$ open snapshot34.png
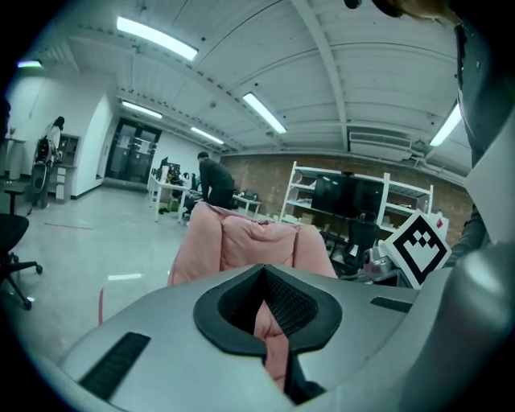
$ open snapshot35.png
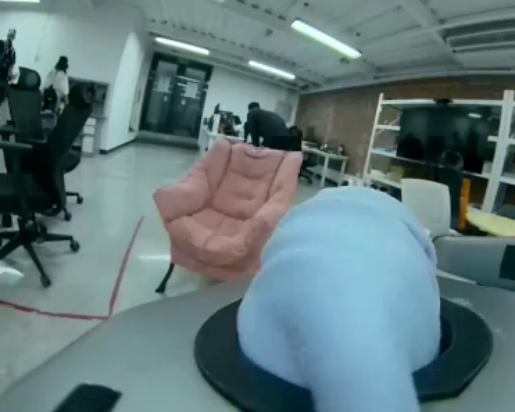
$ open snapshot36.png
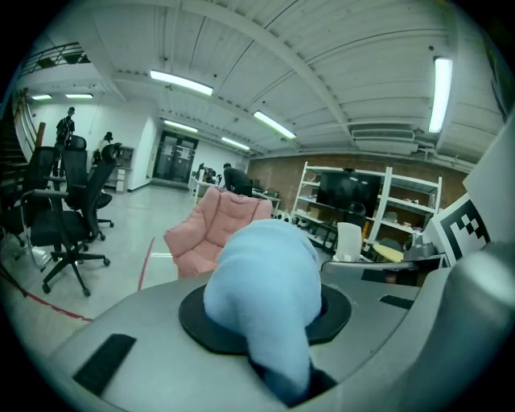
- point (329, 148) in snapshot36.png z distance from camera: 326 centimetres
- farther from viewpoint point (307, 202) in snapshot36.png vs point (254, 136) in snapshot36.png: Point (254, 136) in snapshot36.png
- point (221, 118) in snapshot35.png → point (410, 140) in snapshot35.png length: 296 centimetres
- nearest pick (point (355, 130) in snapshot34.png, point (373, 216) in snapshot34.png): Point (373, 216) in snapshot34.png
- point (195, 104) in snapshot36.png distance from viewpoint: 264 centimetres
